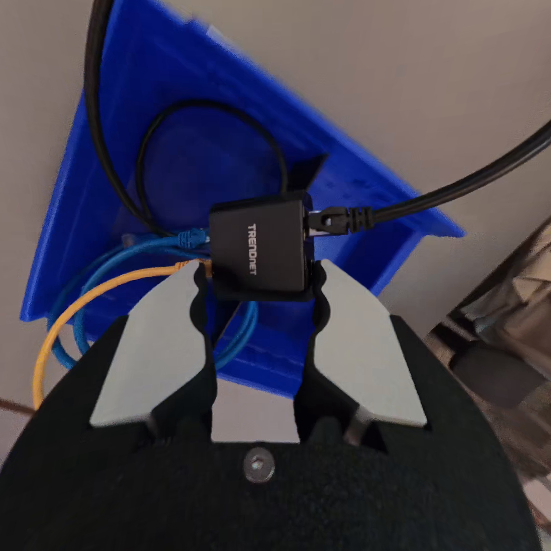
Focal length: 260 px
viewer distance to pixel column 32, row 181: 23 centimeters
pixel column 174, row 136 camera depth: 24 centimeters
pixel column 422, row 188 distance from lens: 32 centimeters
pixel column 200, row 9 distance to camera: 21 centimeters
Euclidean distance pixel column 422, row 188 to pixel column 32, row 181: 40 centimeters
